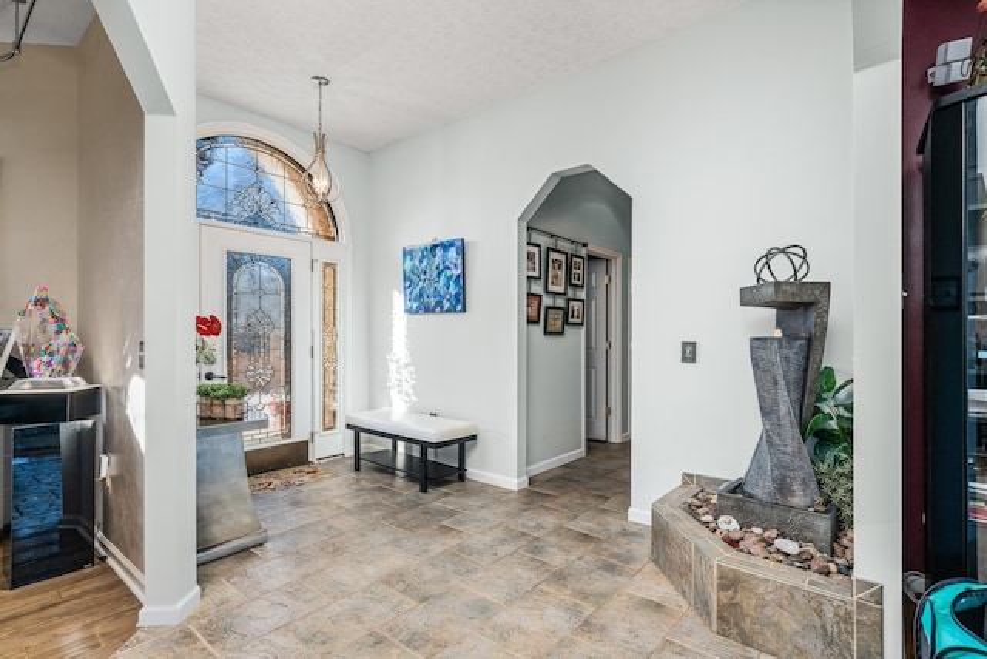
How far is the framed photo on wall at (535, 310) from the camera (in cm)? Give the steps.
Opposite edges: (534, 293), (533, 324)
Actual size ≈ 26.5 cm
Size in pixels = sqrt((534 - 533)^2 + (324 - 293)^2) = 31 px
Focal length ≈ 490 px
Distance = focal length * actual size / size in pixels = 490 * 26.5 / 31 = 418.9 cm
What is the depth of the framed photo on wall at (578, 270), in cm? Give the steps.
Opposite edges: (577, 254), (576, 287)
Actual size ≈ 31.9 cm
Size in pixels = sqrt((577 - 576)^2 + (287 - 254)^2) = 33 px
Distance = focal length * actual size / size in pixels = 490 * 31.9 / 33 = 473.7 cm
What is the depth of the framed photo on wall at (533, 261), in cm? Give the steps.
Opposite edges: (534, 243), (533, 279)
Actual size ≈ 30.4 cm
Size in pixels = sqrt((534 - 533)^2 + (279 - 243)^2) = 36 px
Distance = focal length * actual size / size in pixels = 490 * 30.4 / 36 = 413.8 cm
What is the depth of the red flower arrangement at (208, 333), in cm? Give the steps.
Opposite edges: (208, 314), (208, 365)
Actual size ≈ 31.0 cm
Size in pixels = 365 - 314 = 51 px
Distance = focal length * actual size / size in pixels = 490 * 31.0 / 51 = 297.8 cm
